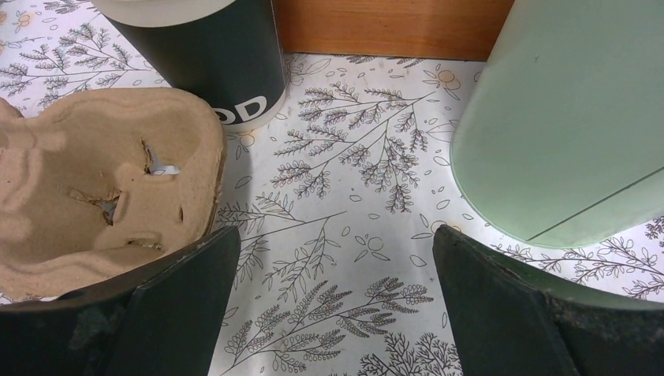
Behind the point at column 596, row 101, at a greater camera distance, sits the point at column 561, row 239, by seven centimetres.
Between the point at column 227, row 203 and the point at column 24, row 203, the one lying at greater depth is the point at column 227, row 203.
From where the picture was taken, the point at column 318, row 174 is about twenty-one centimetres away.
Of the point at column 170, row 69 and the point at column 464, row 304, the one nearer the lens is the point at column 464, row 304.
The point at column 170, row 69 and the point at column 561, row 239 sit about twenty-one centimetres from each other.
